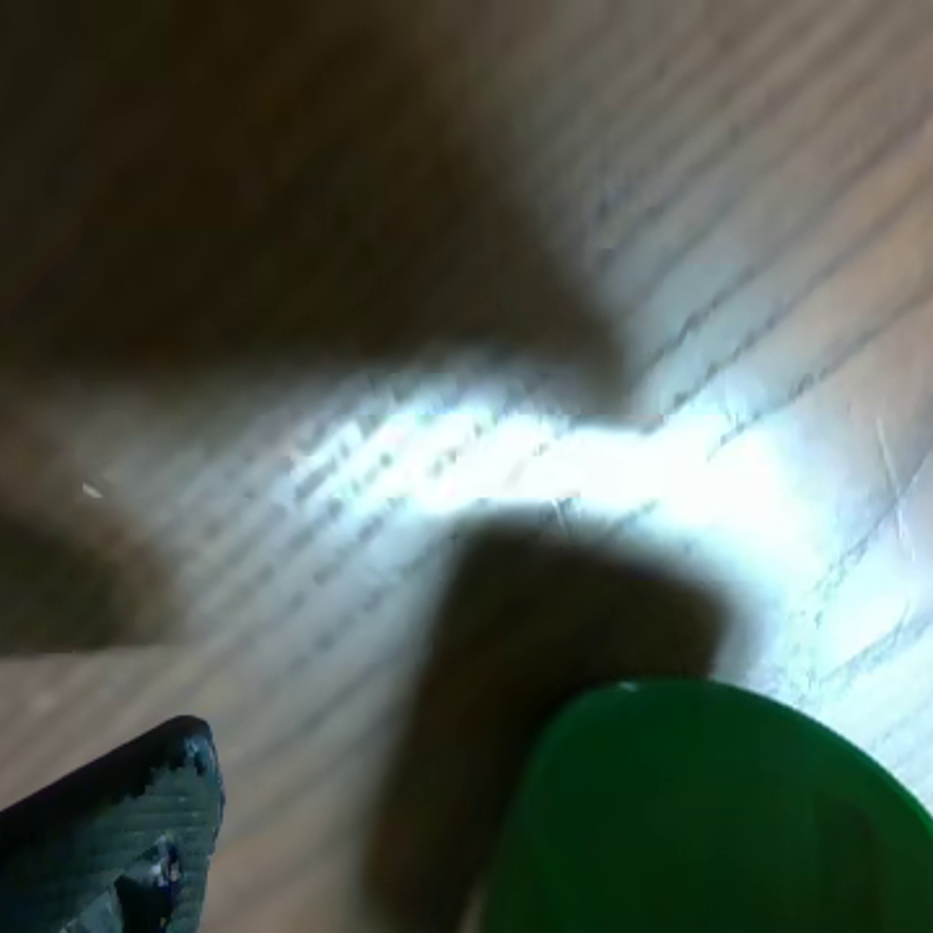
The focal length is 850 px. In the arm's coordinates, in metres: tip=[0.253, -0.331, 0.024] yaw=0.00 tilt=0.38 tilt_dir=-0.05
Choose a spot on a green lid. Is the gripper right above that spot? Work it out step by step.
Green lid: at (732, 828)
Going straight down, the gripper lands at: (501, 609)
Gap right in the image: about 0.019 m
Gap up in the image: about -0.014 m
Image right, in the arm's axes = (cos(yaw), sin(yaw)) = (cos(0.00), sin(0.00)) = (1.000, 0.000)
Image up, in the arm's axes = (-sin(yaw), cos(yaw)) = (0.000, 1.000)
Move = gap right * image right + gap up * image up = 0.019 * (1.000, 0.000) + (-0.014) * (0.000, 1.000) = (0.019, -0.014) m
Target = tip + move = (0.253, -0.331) + (0.019, -0.014) = (0.272, -0.345) m
Length of the move = sqrt(0.019^2 + (-0.014)^2) = 0.024 m
Lined up (within 0.02 m)? 0.024 >= 0.02, so no
